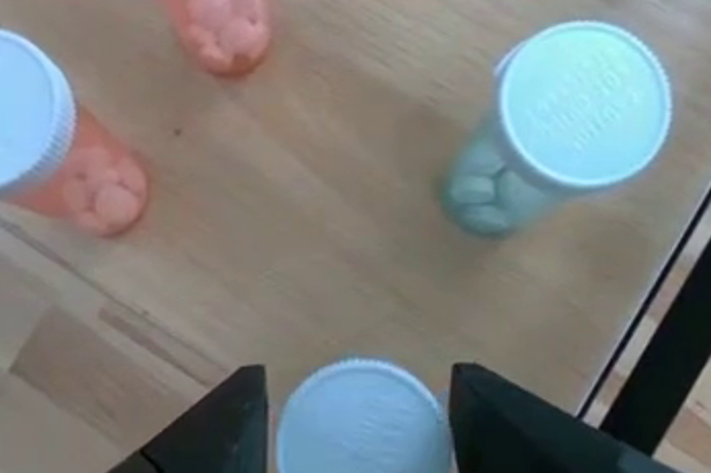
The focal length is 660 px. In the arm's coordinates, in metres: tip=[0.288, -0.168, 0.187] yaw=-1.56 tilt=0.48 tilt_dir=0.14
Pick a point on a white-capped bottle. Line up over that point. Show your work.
White-capped bottle: at (359, 449)
Going straight down, the gripper lands at: (370, 390)
Offset right in the image ≈ -0.002 m
Offset up in the image ≈ -0.009 m
Image right, in the arm's axes = (cos(yaw), sin(yaw)) = (cos(-1.56), sin(-1.56)) = (0.011, -1.000)
Image up, in the arm's axes = (-sin(yaw), cos(yaw)) = (1.000, 0.011)
Move = offset right × image right + offset up × image up = -0.002 × (0.011, -1.000) + (-0.009) × (1.000, 0.011) = (-0.009, 0.002) m
Goal = tip + move = (0.288, -0.168) + (-0.009, 0.002) = (0.279, -0.166) m
Distance to move = √((-0.009)² + 0.002²) = 0.009 m
Already lined up (within 0.02 m)? 0.009 < 0.02, so yes
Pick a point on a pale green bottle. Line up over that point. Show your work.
Pale green bottle: at (570, 113)
Going straight down, the gripper lands at: (370, 390)
Offset right in the image ≈ 0.029 m
Offset up in the image ≈ 0.042 m
Image right, in the arm's axes = (cos(yaw), sin(yaw)) = (cos(-1.56), sin(-1.56)) = (0.011, -1.000)
Image up, in the arm's axes = (-sin(yaw), cos(yaw)) = (1.000, 0.011)
Move = offset right × image right + offset up × image up = 0.029 × (0.011, -1.000) + 0.042 × (1.000, 0.011) = (0.042, -0.029) m
Goal = tip + move = (0.288, -0.168) + (0.042, -0.029) = (0.330, -0.197) m
Distance to move = √(0.042² + (-0.029)²) = 0.051 m
Already lined up (within 0.02 m)? 0.051 ≥ 0.02, so no
